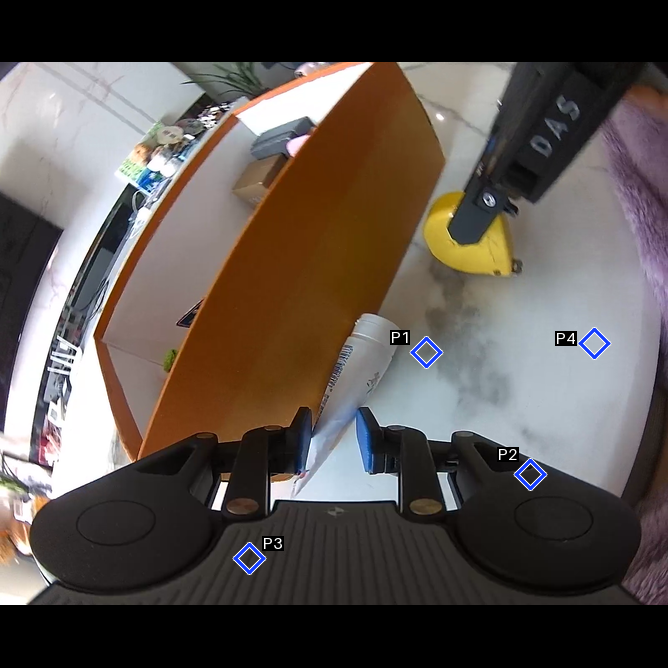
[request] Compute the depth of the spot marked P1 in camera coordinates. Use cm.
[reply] 16.0 cm
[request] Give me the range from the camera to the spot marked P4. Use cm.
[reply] 10.8 cm
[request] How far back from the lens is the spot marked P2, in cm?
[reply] 6.1 cm
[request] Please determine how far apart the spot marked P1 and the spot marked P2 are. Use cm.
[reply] 10.2 cm
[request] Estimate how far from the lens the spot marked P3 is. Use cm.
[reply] 4.5 cm
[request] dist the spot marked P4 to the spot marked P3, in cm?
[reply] 15.5 cm
